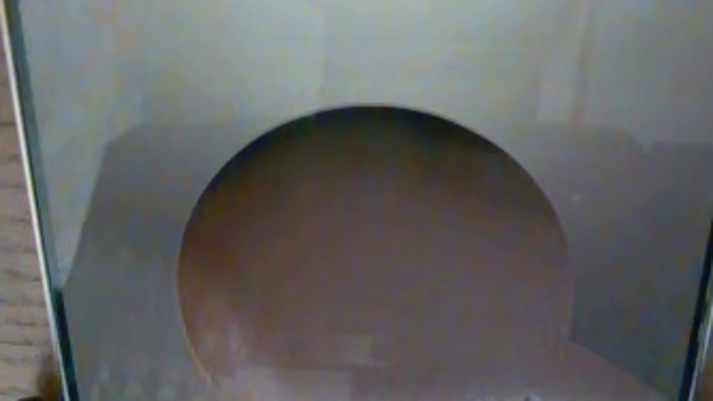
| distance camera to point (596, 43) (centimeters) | 6.8 |
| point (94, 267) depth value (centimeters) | 8.1 |
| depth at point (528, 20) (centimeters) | 6.8 |
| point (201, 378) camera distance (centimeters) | 8.5 |
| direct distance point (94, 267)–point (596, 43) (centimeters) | 6.0 |
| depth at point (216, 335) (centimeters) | 8.3 |
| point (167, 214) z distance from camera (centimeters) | 7.8 |
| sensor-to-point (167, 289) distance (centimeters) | 8.1 |
